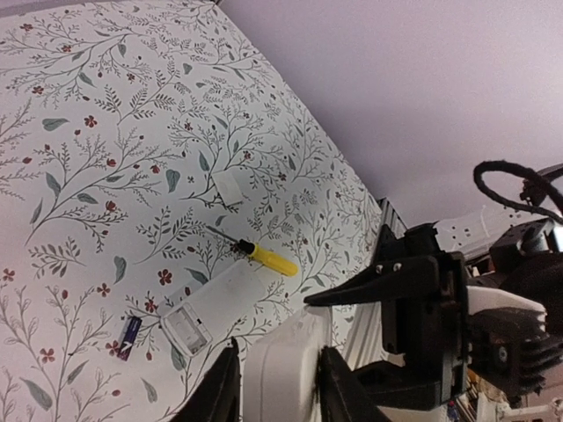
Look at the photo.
(1) How far back from the lens is the spot at <415, 306>, in centimeters? Number only.
Solution: 18.0
(2) How far back from the lens is the spot at <252, 25>, in centimeters? Number only.
Solution: 68.6
(3) How far back from the lens is the spot at <34, 62>, in centimeters? Number only.
Solution: 25.6
(4) How far back from the lens is the spot at <361, 106>, in centimeters? Number only.
Solution: 68.5
(5) How far back from the lens is the spot at <445, 324>, in centimeters? Number only.
Solution: 15.1
(6) How far back from the lens is the spot at <495, 328>, in centimeters? Number only.
Solution: 11.2
(7) Checking: how far is the spot at <159, 376> from my camera right now, in centimeters? Number only.
Solution: 23.9
(8) Estimate the real-world distance between the spot at <415, 306> and the spot at <361, 106>. In centimeters, please. Number only.
Solution: 60.4
